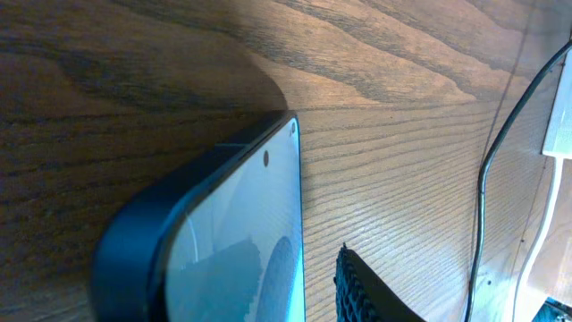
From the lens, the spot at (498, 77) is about 20.0 cm away.
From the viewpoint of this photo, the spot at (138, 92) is 7.0 cm away.
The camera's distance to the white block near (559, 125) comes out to 30.3 cm.
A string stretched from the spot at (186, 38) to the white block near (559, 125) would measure 38.7 cm.
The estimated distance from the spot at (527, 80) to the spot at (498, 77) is 6.7 cm.
